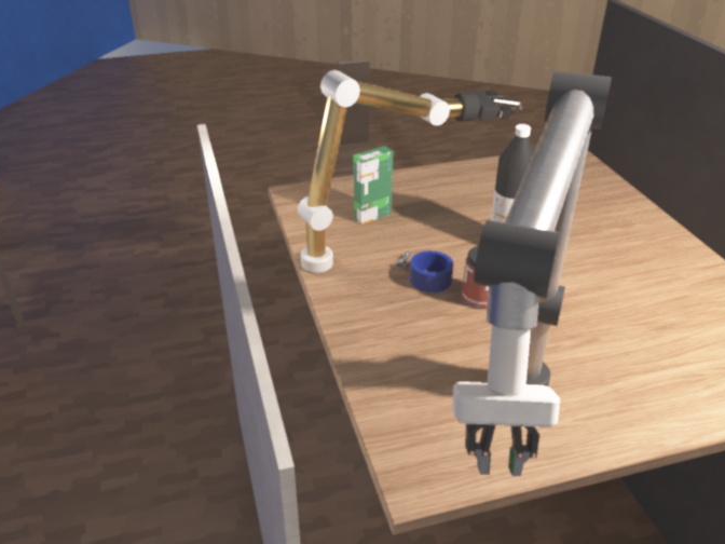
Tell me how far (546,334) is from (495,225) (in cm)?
56.1

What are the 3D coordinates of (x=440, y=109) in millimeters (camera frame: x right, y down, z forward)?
(182, -377, 1622)

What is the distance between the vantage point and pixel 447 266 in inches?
62.70

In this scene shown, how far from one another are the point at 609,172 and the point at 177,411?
5.419 feet

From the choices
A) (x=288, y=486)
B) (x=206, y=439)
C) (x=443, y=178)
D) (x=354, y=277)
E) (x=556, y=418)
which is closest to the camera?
(x=556, y=418)

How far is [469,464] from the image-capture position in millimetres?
1177

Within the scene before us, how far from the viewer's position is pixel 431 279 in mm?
1541

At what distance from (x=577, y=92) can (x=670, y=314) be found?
754mm

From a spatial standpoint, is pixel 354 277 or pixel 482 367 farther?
pixel 354 277

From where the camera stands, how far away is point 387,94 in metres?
1.508

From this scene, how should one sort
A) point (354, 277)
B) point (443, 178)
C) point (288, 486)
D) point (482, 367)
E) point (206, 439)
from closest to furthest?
point (288, 486) < point (482, 367) < point (354, 277) < point (443, 178) < point (206, 439)

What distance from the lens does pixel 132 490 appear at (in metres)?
2.217

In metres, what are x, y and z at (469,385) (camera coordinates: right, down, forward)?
(0.119, 0.126, 0.777)

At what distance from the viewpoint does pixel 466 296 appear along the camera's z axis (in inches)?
59.70

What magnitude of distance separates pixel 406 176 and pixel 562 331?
2.433ft

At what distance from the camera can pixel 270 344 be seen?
278.3 cm

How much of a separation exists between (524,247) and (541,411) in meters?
0.179

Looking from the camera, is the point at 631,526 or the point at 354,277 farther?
the point at 631,526

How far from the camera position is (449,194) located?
1.923 meters

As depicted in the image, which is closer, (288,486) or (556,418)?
(556,418)

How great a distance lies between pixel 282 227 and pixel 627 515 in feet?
4.541

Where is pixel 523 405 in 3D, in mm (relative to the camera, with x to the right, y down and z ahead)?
(172, 142, 744)

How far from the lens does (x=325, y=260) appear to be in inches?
63.27
